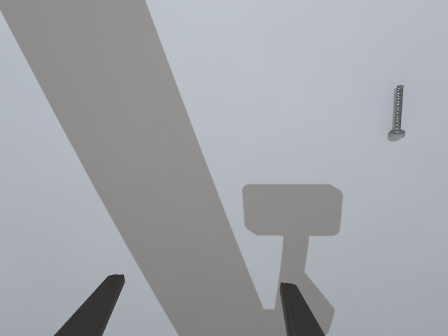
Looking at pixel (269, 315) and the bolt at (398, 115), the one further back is pixel (269, 315).
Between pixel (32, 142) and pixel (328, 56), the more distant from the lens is pixel (32, 142).
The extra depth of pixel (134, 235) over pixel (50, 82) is 5 cm.
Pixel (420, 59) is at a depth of 14 cm.
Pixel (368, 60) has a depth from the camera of 14 cm.
